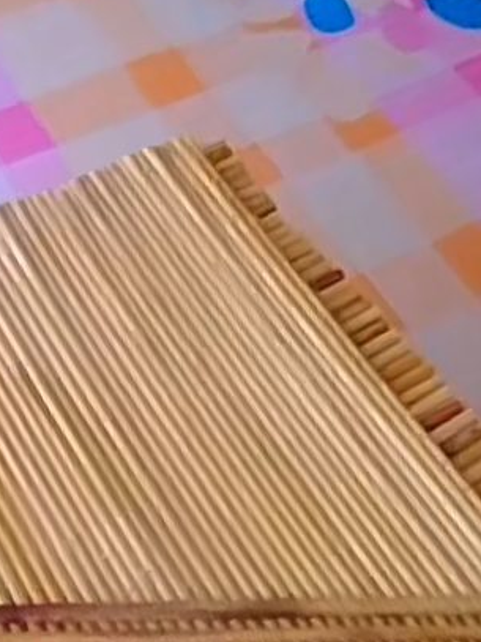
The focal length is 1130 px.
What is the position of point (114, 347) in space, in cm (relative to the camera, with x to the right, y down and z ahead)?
(-7.6, 1.6, 68.3)

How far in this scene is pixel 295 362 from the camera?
2.245ft

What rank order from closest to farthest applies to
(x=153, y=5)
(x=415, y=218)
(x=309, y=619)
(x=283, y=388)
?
(x=309, y=619) → (x=283, y=388) → (x=415, y=218) → (x=153, y=5)

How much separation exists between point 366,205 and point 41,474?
56.1 cm

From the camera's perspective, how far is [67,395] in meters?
0.663

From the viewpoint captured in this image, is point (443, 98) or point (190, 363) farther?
point (443, 98)

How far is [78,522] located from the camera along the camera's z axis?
0.619m

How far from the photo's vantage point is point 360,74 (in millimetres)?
1191

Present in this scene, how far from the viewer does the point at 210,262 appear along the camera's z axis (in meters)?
0.718

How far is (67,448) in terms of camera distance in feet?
2.111

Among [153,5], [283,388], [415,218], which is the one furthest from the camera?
[153,5]

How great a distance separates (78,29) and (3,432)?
25.80 inches

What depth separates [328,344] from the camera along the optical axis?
69.2 centimetres

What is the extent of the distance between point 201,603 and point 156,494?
0.066 metres

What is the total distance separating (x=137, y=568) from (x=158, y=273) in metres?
0.192

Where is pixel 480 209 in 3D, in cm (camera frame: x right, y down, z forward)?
(24.0, -11.3, 113.7)

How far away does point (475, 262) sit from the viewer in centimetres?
110.2

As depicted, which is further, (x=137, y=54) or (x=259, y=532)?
(x=137, y=54)

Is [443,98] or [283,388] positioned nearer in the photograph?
[283,388]

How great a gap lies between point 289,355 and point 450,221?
481 millimetres

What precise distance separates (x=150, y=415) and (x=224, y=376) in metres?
0.051

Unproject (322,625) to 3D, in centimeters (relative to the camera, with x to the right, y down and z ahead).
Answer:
(4.2, 15.6, 59.5)

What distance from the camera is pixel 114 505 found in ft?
2.056
